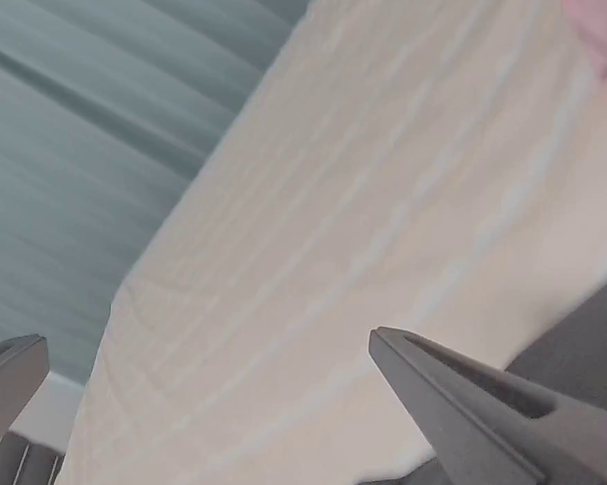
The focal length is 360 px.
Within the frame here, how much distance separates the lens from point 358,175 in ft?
1.22

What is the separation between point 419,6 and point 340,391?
419 mm

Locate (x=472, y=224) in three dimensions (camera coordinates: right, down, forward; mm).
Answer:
(114, -9, 242)

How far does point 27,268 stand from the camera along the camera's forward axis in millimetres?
1464

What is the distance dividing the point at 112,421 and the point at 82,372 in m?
1.85

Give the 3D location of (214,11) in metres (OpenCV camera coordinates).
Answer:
(-0.264, -0.766, 1.010)

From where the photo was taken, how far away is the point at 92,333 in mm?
1820

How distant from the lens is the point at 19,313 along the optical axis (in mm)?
1620

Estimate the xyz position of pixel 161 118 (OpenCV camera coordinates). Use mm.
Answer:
(-512, -449, 1188)

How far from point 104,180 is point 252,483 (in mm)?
1324

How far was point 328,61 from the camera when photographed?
1.821 feet

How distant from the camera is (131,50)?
3.325 feet

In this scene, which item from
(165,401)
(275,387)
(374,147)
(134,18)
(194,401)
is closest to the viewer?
(275,387)

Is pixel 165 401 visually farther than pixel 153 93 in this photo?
No

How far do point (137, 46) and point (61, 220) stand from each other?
85.9 cm

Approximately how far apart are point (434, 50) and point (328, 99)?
0.633ft

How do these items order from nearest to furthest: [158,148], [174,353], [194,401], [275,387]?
[275,387] → [194,401] → [174,353] → [158,148]

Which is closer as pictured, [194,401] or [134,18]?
[194,401]

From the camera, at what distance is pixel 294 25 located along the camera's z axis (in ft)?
3.62

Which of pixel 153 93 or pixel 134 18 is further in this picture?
pixel 153 93

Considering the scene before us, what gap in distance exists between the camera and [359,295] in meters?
0.30

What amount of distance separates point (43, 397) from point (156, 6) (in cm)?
228.0

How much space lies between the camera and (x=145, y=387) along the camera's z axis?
570mm
